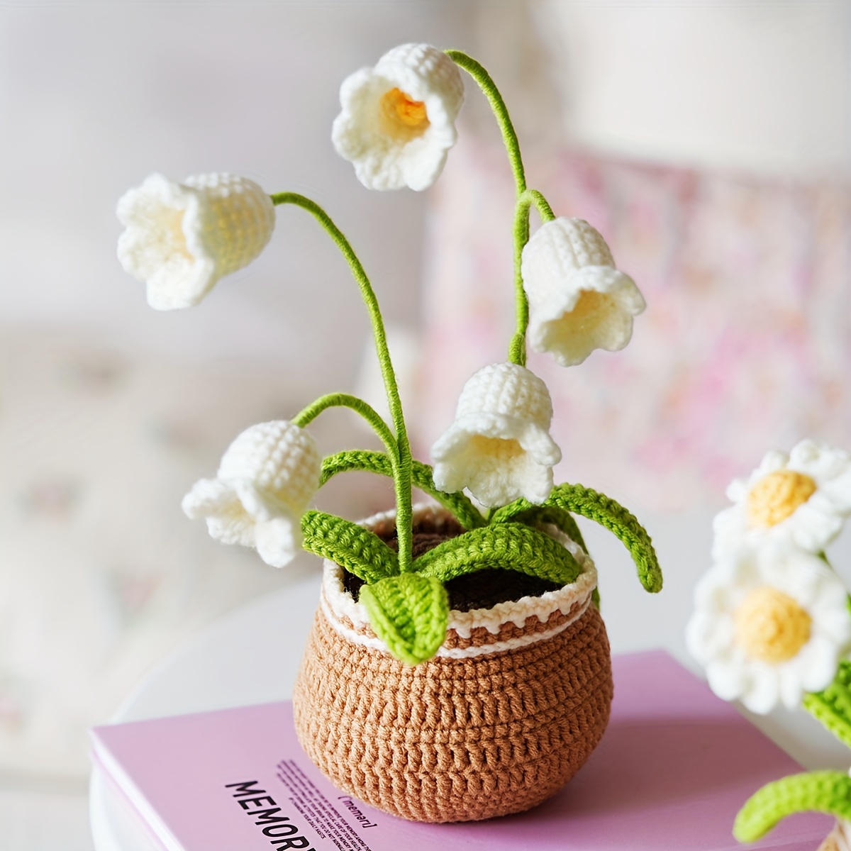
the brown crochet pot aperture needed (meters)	0.089
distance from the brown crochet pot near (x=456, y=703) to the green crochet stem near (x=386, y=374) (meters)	0.095
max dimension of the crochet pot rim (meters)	0.077
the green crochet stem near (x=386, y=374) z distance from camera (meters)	0.492
